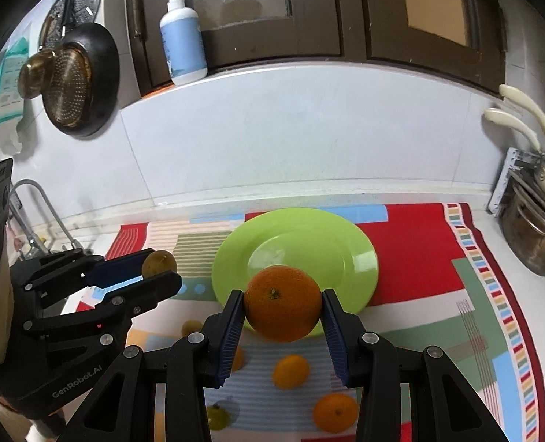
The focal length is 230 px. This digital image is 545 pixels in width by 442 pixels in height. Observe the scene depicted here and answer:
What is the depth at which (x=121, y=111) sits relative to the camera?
286 mm

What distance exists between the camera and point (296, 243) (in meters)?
0.33

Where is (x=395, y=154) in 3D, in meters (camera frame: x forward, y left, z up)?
(0.318, -0.199, 0.111)

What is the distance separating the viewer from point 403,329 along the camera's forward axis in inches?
8.07

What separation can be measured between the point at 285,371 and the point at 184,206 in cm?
32.4

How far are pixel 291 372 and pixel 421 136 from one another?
1.236 ft

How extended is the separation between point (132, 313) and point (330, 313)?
0.10 m

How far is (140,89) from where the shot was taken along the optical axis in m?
0.32

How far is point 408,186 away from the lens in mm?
344

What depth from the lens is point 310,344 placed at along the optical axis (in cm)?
21.5

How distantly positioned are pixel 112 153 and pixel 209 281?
1.004ft

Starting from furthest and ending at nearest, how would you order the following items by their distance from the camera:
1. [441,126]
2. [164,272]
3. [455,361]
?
1. [441,126]
2. [455,361]
3. [164,272]

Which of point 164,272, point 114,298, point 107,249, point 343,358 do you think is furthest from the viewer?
point 107,249

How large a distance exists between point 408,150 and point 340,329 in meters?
0.34

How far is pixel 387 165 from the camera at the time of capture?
332 mm

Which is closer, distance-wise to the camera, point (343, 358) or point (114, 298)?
point (343, 358)

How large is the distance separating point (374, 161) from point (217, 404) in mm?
396

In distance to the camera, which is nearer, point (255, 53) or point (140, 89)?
point (255, 53)

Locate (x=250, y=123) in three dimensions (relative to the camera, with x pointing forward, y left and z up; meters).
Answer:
(0.307, 0.033, 0.144)

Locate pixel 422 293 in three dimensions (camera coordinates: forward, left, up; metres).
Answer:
(0.234, -0.194, -0.092)

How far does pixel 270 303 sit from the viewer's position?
100mm

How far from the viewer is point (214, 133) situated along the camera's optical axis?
31.8 centimetres

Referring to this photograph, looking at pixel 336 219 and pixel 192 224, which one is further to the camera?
pixel 192 224
